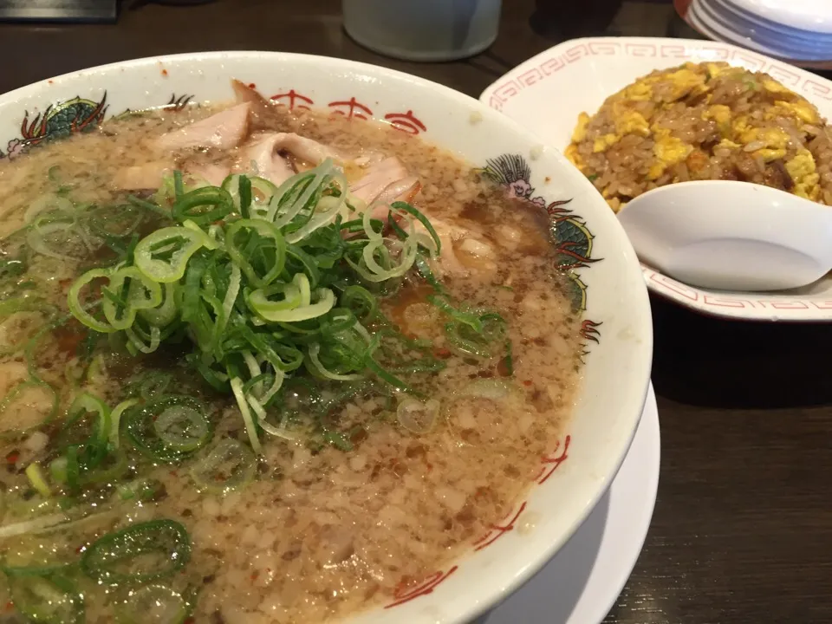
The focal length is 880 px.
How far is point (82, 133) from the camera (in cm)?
30.8
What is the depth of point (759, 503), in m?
0.283
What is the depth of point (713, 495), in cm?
28.4
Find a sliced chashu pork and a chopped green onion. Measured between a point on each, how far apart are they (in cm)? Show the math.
Sliced chashu pork: pixel (211, 131), depth ≈ 30.6 cm
Chopped green onion: pixel (138, 553), depth ≈ 21.3 cm
Gap in the image plane ≈ 12.1 cm
Depth gap = 30.6 − 21.3 = 9.3 cm
Distance = √(gap in the image plane² + depth gap²) = √(12.1² + 9.3²) = 15.3 cm
